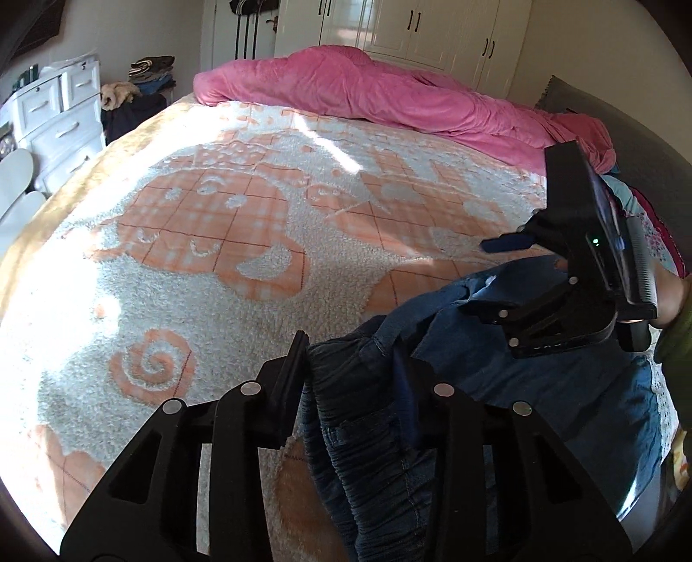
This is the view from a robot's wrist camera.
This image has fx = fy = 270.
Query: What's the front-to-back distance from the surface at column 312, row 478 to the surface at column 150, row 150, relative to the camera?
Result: Estimated 22.1 centimetres.
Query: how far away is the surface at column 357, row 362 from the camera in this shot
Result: 10.7 centimetres.
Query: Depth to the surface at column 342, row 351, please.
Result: I'd say 11.2 centimetres.
